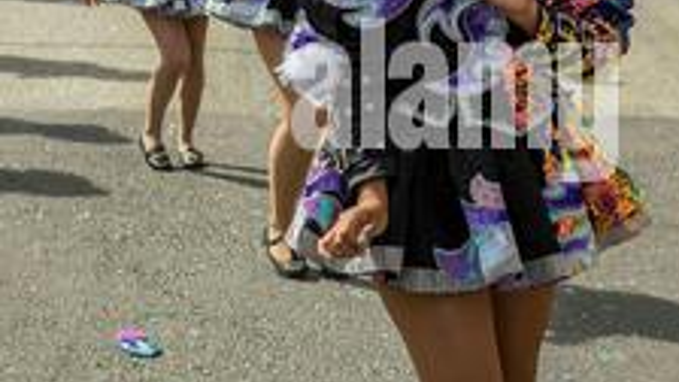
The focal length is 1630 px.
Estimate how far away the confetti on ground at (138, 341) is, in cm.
525.2
